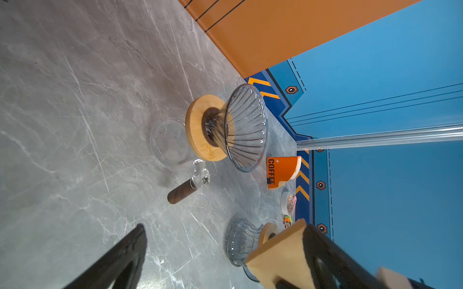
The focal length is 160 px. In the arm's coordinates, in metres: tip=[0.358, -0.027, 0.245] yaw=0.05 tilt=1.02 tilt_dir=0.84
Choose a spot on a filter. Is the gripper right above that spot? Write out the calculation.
Filter: pixel (278, 252)
Spot straight below the gripper: (106, 197)
Error right in the picture ~ 0.147 m
Error up in the picture ~ -0.064 m
Picture right, in the arm's axes = (cos(yaw), sin(yaw)) = (cos(0.05), sin(0.05)) = (0.999, 0.050)
Picture up, in the arm's axes = (-sin(yaw), cos(yaw)) = (-0.050, 0.999)
Move = error right * picture right + error up * picture up = 0.147 * (0.999, 0.050) + (-0.064) * (-0.050, 0.999) = (0.150, -0.057) m
Target = tip + move = (0.358, -0.027) + (0.150, -0.057) = (0.508, -0.084) m
Length of the move = sqrt(0.150**2 + (-0.057)**2) = 0.160 m
Lined up (within 0.02 m)? 0.160 >= 0.02, so no
